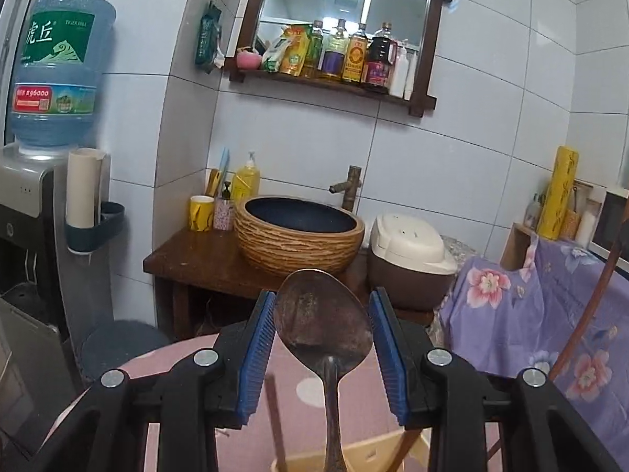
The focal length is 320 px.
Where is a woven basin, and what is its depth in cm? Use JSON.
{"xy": [299, 236], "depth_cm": 77.4}
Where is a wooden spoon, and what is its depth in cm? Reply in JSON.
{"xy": [396, 461], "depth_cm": 24.0}
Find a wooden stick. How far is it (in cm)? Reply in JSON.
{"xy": [278, 430], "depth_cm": 37.6}
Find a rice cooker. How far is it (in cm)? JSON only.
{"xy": [407, 251], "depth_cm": 73.3}
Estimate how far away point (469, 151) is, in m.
1.15
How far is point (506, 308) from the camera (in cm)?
75.9
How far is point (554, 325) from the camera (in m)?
0.81
